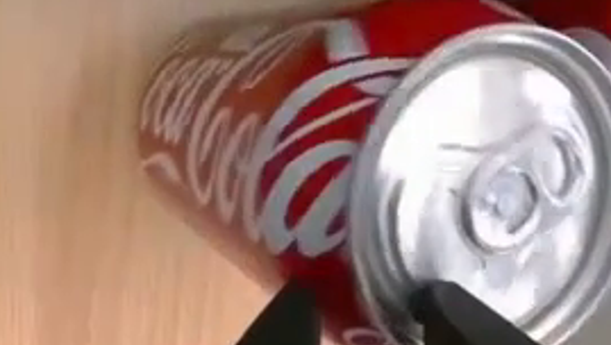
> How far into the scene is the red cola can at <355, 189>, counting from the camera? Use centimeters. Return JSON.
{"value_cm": 10.0}
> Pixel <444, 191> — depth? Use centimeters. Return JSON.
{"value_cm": 10.5}
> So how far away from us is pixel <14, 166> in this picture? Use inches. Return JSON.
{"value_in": 7.6}
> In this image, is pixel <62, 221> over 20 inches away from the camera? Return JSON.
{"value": false}
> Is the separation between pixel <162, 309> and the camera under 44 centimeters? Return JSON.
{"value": true}
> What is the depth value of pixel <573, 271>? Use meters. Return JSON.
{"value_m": 0.117}
